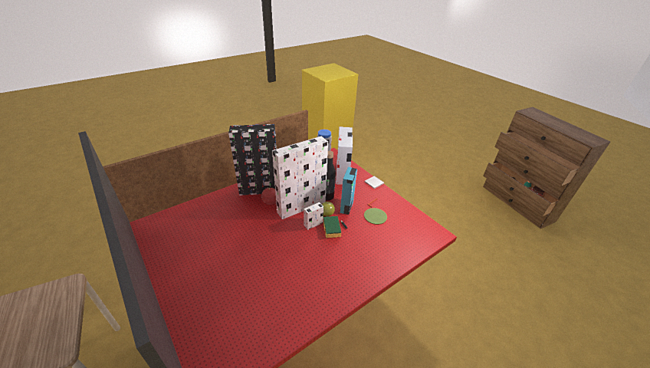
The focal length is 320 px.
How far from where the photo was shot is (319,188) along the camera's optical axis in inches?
52.32

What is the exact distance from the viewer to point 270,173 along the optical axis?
53.73 inches

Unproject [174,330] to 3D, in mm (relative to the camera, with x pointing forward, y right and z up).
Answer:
(933, -442, -428)

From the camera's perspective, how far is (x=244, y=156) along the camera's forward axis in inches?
50.89

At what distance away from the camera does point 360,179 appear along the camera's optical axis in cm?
154.2

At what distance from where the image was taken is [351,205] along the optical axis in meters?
1.357

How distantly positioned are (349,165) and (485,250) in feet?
4.569

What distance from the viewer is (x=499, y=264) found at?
2.125 meters

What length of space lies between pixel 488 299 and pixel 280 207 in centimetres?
146.0

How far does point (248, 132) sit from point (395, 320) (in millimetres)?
1318

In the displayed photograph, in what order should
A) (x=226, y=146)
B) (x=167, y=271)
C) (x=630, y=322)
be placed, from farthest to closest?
(x=630, y=322) → (x=226, y=146) → (x=167, y=271)

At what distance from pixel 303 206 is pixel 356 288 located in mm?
421

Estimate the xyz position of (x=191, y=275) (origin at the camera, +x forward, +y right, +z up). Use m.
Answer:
(1.081, -0.455, -0.311)

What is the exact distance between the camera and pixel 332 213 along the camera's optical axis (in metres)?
1.308

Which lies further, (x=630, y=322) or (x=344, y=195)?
(x=630, y=322)

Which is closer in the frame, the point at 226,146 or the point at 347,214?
the point at 347,214

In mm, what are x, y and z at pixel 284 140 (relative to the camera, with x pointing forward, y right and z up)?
(1881, -238, 256)

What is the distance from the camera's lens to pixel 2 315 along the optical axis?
126.5 centimetres

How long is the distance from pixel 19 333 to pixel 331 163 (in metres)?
1.362

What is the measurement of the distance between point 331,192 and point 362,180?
0.220m

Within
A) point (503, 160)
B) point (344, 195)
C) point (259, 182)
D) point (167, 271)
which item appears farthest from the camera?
point (503, 160)

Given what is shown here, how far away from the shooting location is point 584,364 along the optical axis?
1.639 meters
